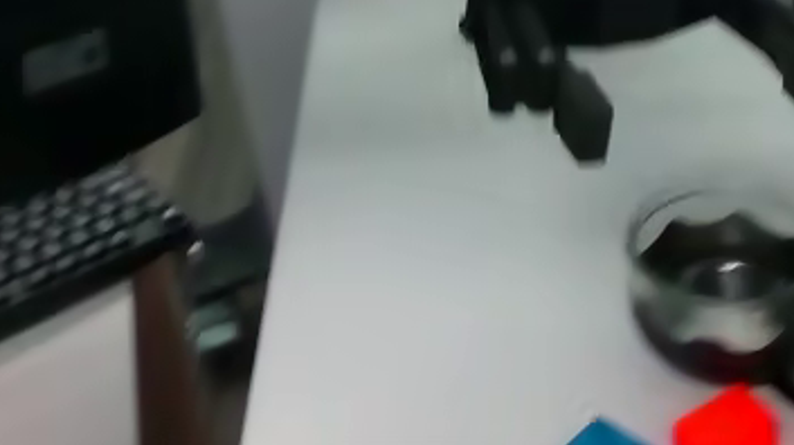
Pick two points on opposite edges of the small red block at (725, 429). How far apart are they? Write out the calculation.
Actual size ≈ 3.7 cm
Opposite edges: (675, 443), (774, 416)
Size in the image = √((774 - 675)² + (443 - 416)²) = 103 px
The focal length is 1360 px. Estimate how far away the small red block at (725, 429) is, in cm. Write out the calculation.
Distance = focal length · actual size / size in the image = 1360 · 3.7 / 103 = 48.9 cm
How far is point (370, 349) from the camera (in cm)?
54.6
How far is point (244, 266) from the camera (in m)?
1.349
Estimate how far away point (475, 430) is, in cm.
50.4
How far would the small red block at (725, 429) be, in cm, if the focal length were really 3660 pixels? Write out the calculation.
Distance = focal length · actual size / size in the image = 3660 · 3.7 / 103 = 131.5 cm
